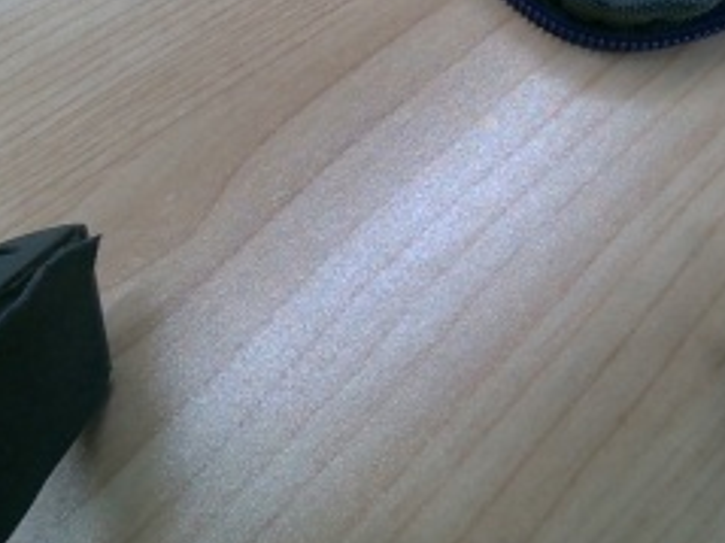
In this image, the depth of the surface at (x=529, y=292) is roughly 101 mm.
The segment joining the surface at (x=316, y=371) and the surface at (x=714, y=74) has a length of 88 mm.
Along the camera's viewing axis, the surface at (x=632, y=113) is 113 mm out.
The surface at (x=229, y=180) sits 110 mm from the camera.
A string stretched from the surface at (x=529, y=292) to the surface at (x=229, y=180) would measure 52 mm.
